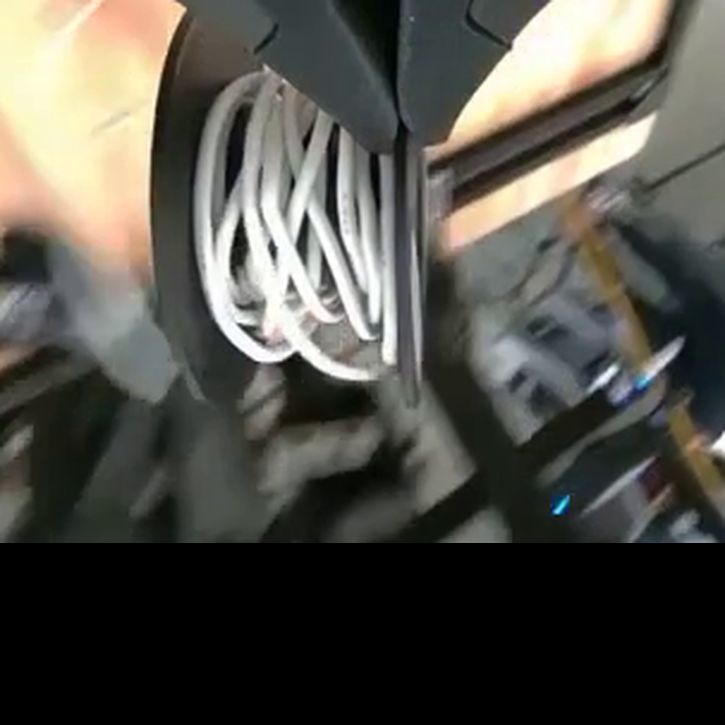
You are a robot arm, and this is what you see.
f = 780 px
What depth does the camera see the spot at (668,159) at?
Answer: Roughly 116.3in.
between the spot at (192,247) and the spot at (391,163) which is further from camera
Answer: The spot at (192,247), it's more distant.
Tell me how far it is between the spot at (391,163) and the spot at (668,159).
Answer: Close to 122.6in.
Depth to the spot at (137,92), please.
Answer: 19.9in, roughly.
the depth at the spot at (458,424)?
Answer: I'd say 23.0in.
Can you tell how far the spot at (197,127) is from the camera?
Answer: The camera is 5.5in from the spot at (197,127).
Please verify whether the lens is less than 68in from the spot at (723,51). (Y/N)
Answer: N
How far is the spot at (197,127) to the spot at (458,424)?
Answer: Around 18.8in.
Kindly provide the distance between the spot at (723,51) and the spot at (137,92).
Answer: They're about 99.1in apart.
